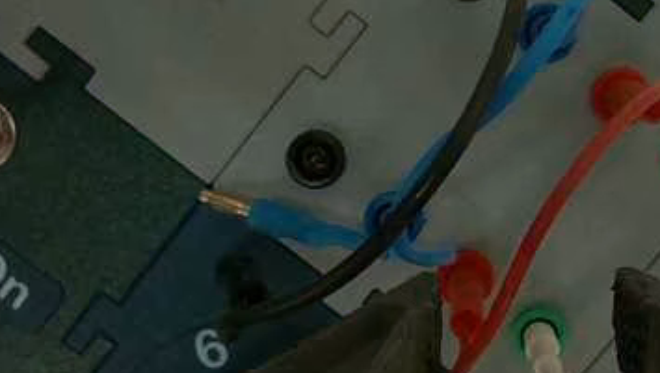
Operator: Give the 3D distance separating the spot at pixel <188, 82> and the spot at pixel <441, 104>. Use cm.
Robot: Approx. 5.8 centimeters.
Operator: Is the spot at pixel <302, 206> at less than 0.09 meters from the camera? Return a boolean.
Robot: False
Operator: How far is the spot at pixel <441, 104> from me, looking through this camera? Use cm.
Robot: Approx. 18.1 centimeters.
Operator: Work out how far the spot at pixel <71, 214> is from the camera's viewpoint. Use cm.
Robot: Approx. 20.2 centimeters.
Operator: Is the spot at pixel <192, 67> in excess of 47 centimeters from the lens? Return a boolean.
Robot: False
